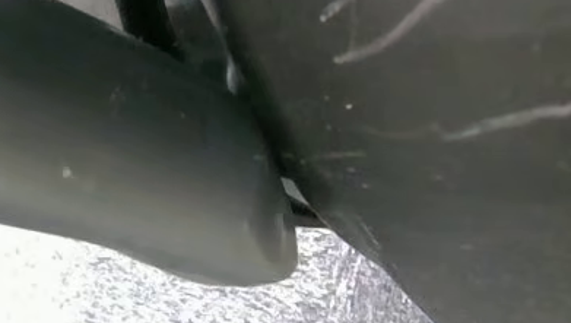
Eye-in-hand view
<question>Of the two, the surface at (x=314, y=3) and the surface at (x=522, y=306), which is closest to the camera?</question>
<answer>The surface at (x=314, y=3).</answer>
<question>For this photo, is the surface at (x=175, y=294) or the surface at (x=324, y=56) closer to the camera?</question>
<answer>The surface at (x=324, y=56).</answer>
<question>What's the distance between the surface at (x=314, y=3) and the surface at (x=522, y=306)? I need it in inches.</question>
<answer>1.5 in.</answer>
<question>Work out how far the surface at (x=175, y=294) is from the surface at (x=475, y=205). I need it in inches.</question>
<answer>20.3 in.</answer>
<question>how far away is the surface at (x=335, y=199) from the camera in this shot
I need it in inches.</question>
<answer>2.6 in.</answer>
